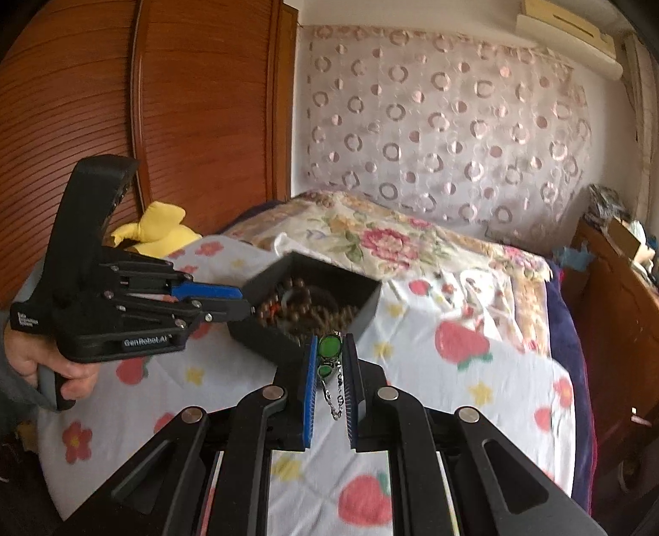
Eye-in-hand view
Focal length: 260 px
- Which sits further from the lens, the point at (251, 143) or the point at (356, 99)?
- The point at (356, 99)
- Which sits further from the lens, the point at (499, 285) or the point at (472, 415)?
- The point at (499, 285)
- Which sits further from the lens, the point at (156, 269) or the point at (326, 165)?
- The point at (326, 165)
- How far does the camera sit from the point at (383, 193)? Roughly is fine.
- About 205 centimeters
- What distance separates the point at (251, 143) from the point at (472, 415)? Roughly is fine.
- About 131 centimeters
